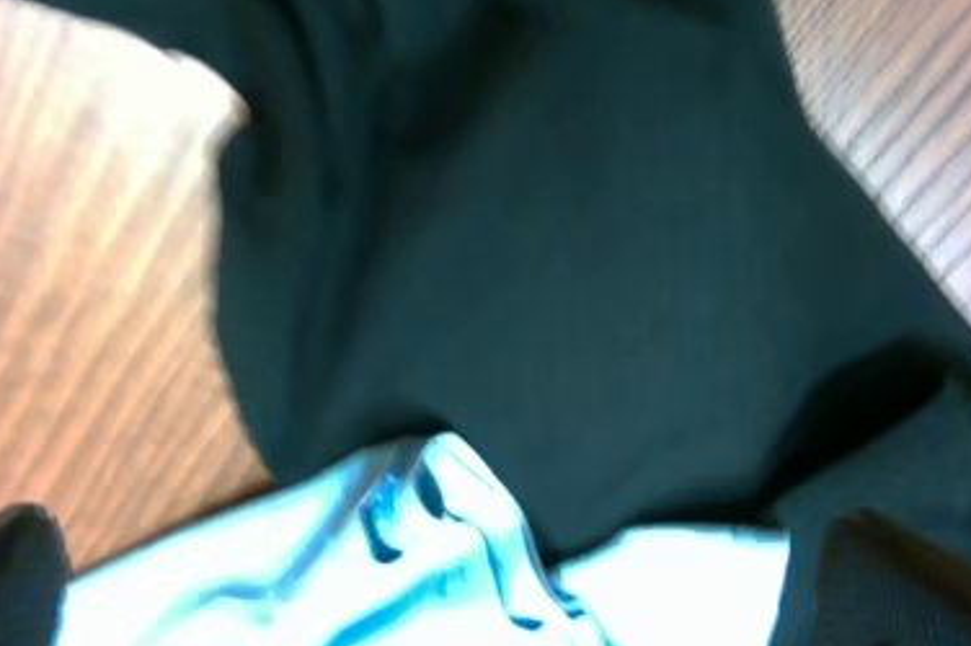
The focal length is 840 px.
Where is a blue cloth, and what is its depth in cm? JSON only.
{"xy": [357, 595], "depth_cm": 27.0}
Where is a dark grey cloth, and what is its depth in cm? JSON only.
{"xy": [564, 259], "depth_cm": 21.5}
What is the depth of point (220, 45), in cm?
18.6
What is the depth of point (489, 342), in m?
0.227
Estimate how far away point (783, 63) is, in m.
0.196
